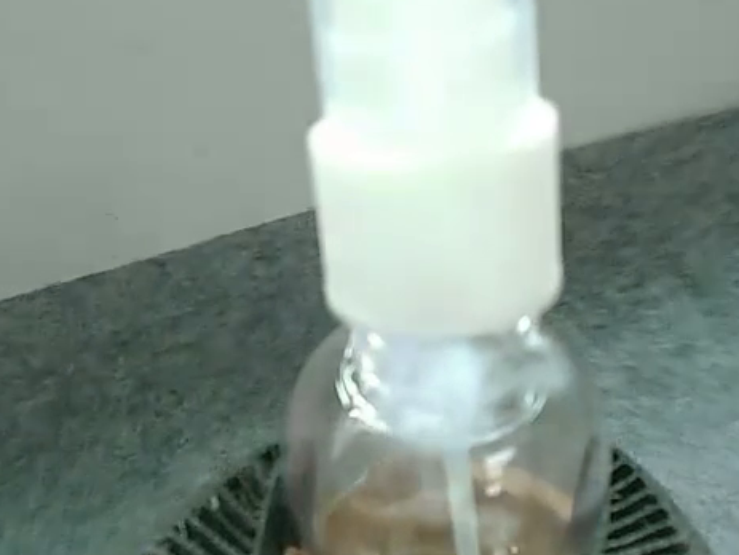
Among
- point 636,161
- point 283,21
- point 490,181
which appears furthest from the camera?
point 636,161

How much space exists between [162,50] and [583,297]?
0.586ft

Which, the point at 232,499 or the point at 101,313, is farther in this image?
the point at 101,313

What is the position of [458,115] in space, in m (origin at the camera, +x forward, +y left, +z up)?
(0.076, -0.009, 0.017)

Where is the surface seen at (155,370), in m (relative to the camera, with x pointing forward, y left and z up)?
(0.260, 0.077, -0.034)

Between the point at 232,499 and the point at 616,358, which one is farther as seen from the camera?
the point at 616,358

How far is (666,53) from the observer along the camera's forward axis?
1.095ft

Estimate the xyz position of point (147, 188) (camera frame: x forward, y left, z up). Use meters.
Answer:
(0.294, 0.089, 0.035)

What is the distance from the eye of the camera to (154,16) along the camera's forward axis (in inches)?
10.10

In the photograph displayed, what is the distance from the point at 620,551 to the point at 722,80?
1.065ft

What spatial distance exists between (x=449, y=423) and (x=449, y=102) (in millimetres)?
41

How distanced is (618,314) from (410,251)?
20.1cm

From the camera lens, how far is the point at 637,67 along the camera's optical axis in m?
0.334

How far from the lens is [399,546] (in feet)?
0.329

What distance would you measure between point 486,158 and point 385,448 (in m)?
0.041

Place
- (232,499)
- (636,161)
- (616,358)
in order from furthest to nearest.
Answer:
(636,161), (616,358), (232,499)

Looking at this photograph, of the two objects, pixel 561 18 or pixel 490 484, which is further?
pixel 561 18

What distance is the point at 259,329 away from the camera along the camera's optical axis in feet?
0.893

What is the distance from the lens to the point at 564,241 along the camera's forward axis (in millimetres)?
296

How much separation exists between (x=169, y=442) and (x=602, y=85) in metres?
0.245

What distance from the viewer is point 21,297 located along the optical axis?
297 millimetres

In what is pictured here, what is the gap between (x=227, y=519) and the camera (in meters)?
0.099

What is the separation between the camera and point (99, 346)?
27.1 centimetres
